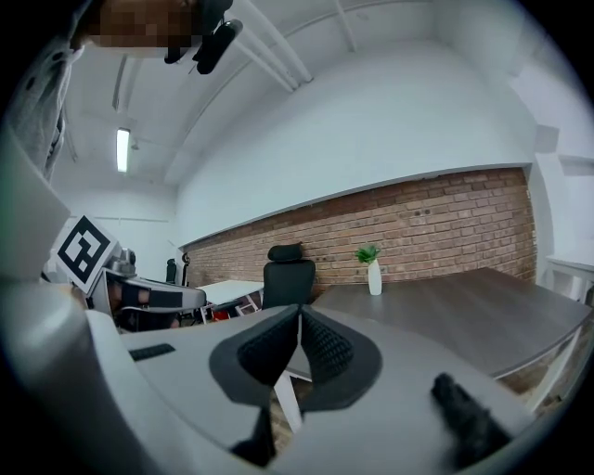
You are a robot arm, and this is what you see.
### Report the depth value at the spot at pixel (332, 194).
That's 38.0 in.

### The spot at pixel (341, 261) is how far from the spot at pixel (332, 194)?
roughly 20.0 in

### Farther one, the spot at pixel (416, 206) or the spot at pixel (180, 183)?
The farther one is the spot at pixel (180, 183).

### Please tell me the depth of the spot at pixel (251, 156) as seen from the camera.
The camera is 55.8 in from the spot at pixel (251, 156).

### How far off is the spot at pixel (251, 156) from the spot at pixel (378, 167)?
Just about 51.7 in.

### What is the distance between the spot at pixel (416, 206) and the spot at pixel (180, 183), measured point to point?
Around 190.2 in, point to point.

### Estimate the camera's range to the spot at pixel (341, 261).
Looks like 41.4 in.

